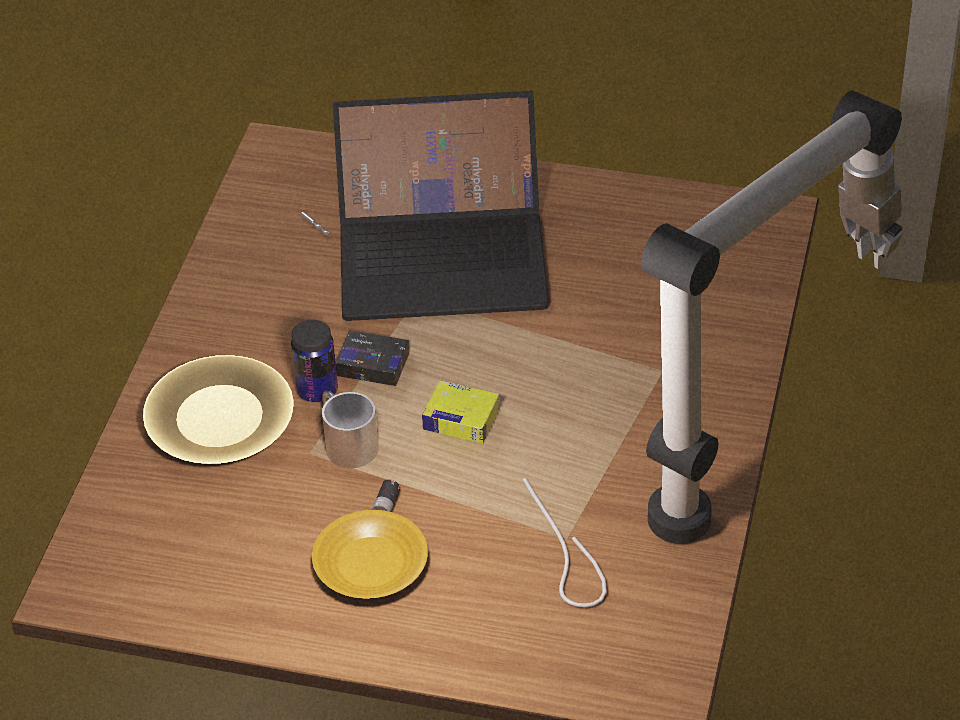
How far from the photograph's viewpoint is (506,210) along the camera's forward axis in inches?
146.41

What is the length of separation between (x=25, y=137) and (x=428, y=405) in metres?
2.250

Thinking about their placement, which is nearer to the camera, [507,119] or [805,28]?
[507,119]

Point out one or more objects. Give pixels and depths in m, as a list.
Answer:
- battery (387,496): 3.298 m
- box (461,411): 3.400 m

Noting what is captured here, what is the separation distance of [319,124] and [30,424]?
41.36 inches

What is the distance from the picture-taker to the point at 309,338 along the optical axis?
3391 millimetres

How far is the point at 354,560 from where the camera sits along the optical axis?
127.82 inches

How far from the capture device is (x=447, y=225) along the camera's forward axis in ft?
12.159

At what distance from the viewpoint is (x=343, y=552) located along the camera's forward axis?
3.257 metres

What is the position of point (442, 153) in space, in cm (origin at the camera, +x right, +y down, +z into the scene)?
(-5.8, -31.8, 370.0)

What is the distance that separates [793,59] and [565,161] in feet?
2.063

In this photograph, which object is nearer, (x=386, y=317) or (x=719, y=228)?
(x=719, y=228)

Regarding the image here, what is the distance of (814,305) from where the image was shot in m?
4.919

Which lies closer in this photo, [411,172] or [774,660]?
[411,172]

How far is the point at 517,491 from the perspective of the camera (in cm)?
333.1

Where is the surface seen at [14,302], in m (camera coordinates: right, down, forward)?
(-0.966, -0.119, 4.996)

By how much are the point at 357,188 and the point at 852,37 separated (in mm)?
2167

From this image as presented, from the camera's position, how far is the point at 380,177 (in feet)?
12.154
